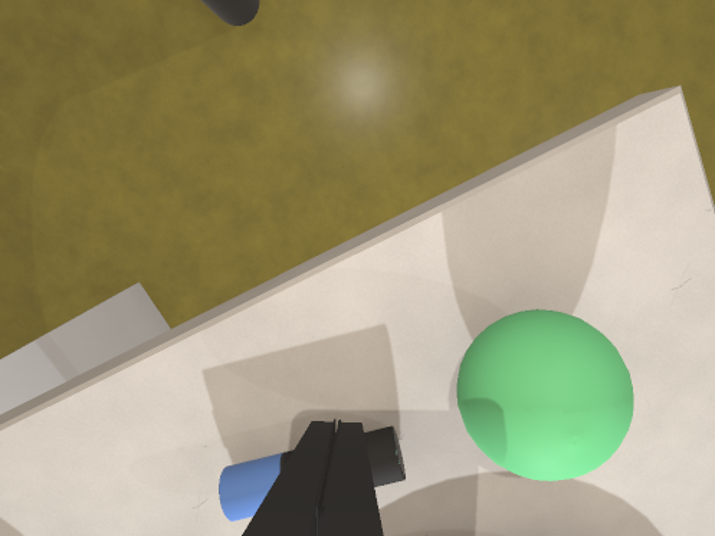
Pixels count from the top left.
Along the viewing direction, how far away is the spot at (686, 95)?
about 95.2 cm
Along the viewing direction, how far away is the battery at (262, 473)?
about 17.9 cm
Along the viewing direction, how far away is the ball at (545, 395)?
about 12.9 cm
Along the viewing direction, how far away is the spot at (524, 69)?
about 94.8 cm
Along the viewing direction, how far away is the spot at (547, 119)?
about 96.9 cm
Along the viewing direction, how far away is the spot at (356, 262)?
about 17.5 cm
